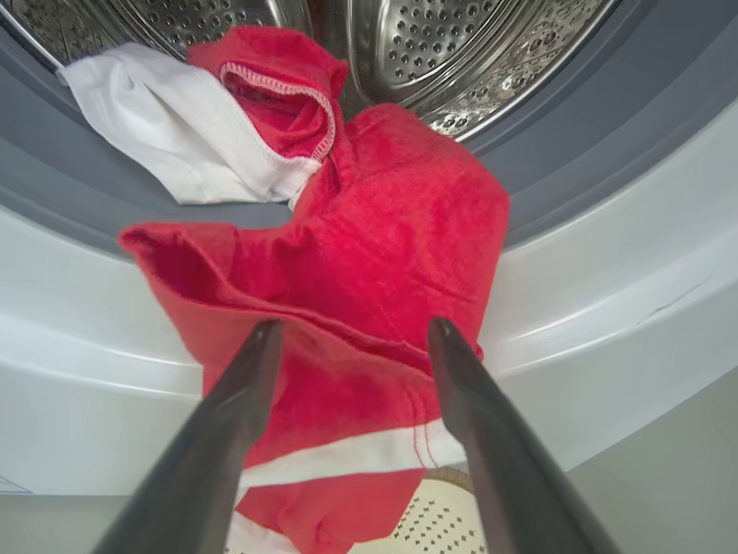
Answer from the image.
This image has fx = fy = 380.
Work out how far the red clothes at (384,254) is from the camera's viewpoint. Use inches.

6.4 inches

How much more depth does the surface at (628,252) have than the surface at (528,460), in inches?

5.2 inches

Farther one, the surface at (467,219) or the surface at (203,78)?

the surface at (203,78)

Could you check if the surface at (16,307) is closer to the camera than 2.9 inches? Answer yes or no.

no

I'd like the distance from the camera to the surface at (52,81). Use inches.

6.6 inches

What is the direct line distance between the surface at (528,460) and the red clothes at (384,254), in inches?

4.4 inches

